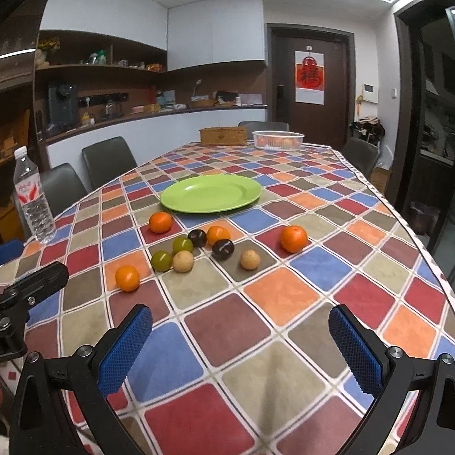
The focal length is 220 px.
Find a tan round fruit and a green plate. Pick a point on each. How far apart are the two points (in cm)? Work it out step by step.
Tan round fruit: at (183, 261), depth ≈ 26.3 cm
Green plate: at (215, 193), depth ≈ 48.5 cm
Gap in the image plane ≈ 13.6 cm
Depth gap = 48.5 - 26.3 = 22.2 cm
Total distance = sqrt(gap in the image plane^2 + depth gap^2) = sqrt(13.6^2 + 22.2^2) = 26.0 cm
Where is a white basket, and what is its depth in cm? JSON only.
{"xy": [273, 141], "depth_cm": 90.2}
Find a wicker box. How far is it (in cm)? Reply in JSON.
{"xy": [218, 134], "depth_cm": 106.4}
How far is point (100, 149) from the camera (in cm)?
100.5
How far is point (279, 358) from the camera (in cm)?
17.4
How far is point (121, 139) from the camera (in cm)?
115.3
